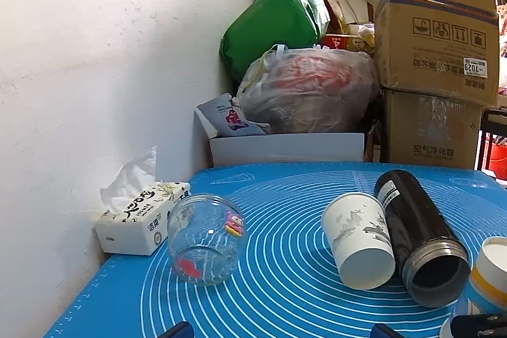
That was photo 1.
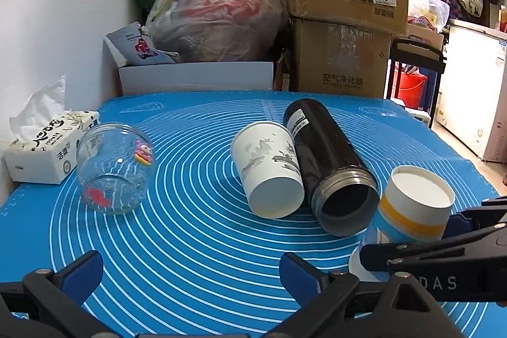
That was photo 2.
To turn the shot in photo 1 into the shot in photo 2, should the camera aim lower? yes
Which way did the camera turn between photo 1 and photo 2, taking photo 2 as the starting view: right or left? left
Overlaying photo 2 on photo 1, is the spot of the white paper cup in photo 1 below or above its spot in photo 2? below
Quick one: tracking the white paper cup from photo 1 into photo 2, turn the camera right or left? left
